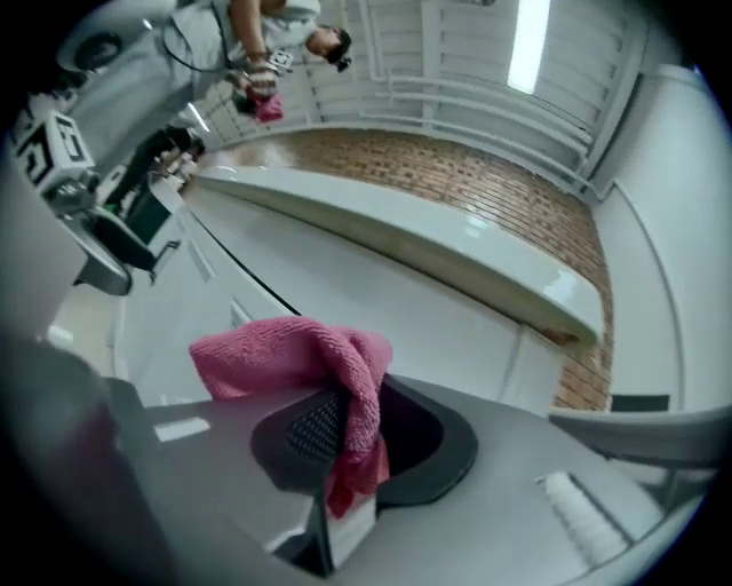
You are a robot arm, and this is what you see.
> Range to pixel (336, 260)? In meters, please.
0.157m.
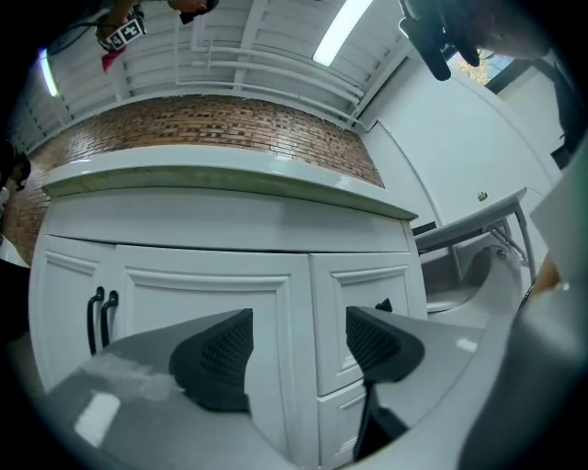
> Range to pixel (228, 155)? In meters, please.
0.163m.
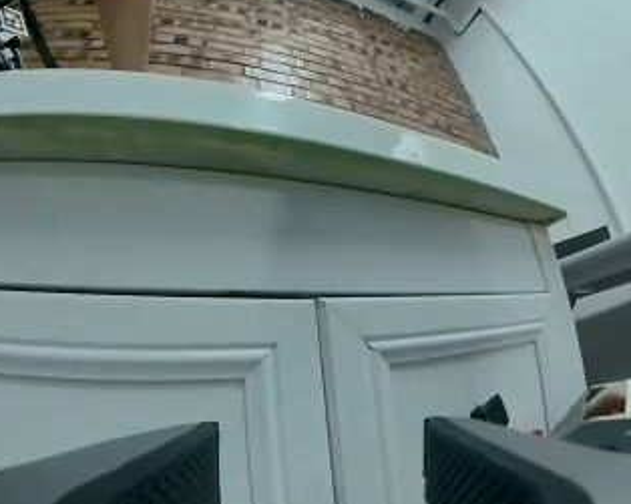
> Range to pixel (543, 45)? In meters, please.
1.046m.
